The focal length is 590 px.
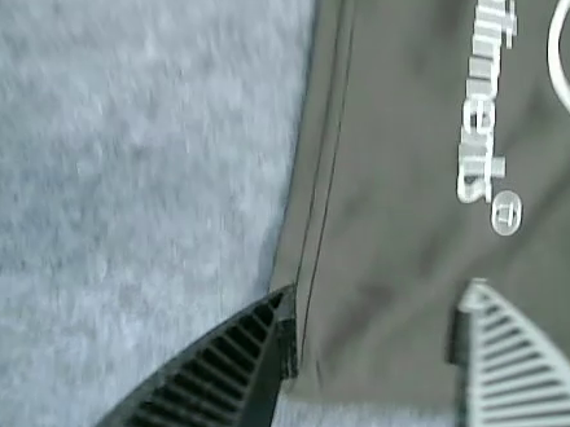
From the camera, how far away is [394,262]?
236mm

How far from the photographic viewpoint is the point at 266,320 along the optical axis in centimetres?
12.5

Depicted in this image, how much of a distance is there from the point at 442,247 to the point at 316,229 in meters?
0.052

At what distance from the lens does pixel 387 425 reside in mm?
232

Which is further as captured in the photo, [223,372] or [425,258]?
[425,258]

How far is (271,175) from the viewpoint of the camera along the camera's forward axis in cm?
24.1

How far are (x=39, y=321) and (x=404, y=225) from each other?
0.149 m

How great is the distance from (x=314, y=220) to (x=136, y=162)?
0.075 m

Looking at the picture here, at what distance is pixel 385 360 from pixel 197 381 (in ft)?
0.485

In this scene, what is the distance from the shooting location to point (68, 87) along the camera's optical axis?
245 millimetres

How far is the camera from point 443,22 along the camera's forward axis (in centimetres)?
24.3

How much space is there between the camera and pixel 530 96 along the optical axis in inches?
9.45

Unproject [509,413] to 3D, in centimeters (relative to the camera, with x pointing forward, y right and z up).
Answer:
(8.6, 3.3, -3.0)

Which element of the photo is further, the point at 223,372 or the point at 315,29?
the point at 315,29

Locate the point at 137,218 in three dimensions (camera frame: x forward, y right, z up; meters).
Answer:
(0.239, -0.059, -0.002)

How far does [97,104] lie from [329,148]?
95 mm

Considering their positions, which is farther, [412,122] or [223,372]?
[412,122]

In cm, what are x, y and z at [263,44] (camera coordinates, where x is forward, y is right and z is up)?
(24.5, -0.9, 7.0)

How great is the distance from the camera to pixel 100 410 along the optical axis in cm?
23.3

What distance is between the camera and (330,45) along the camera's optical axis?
24.3cm

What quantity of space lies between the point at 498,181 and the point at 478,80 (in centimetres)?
4.3
